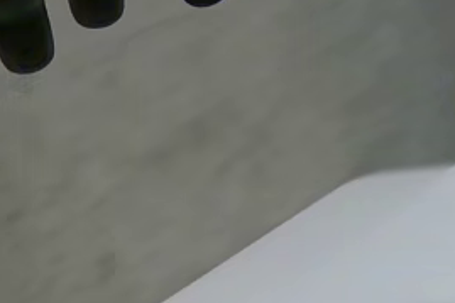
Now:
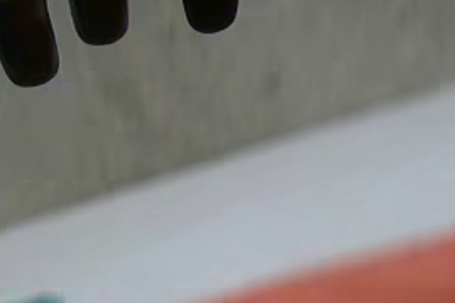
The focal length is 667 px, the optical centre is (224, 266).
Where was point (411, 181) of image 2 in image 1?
out of view
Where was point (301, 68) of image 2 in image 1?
[134, 246]
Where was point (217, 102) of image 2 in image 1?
[54, 302]
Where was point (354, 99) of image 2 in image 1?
[193, 260]
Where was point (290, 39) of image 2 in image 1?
[115, 222]
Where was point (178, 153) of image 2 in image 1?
out of view
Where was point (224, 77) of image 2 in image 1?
[55, 275]
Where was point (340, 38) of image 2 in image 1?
[165, 207]
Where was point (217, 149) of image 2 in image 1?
out of view
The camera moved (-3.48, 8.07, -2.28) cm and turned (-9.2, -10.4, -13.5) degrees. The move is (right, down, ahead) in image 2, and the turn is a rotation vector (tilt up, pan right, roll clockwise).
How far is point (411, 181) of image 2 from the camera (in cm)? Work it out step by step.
Same point in image 1: out of view, so can't triangulate
Estimated depth ≈ 57.4 cm
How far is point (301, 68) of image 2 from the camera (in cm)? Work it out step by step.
Same point in image 1: (134, 246)
Lens distortion: small
With the camera's turn undone = (134, 246) rotated by (9.2, 10.4, 13.5) degrees = (274, 132)
Disparity in y = 132 − 68 = 64 px
Pixels from centre = 132 − 266 = -134 px
Depth = (focal length × move down − pixels from centre × move ahead) ÷ disparity = (667 × 8.07 − (-134) × (-2.28)) ÷ 64 = (5382.69 − 305.52) ÷ 64 = 5077.17 ÷ 64 = 79.3 cm
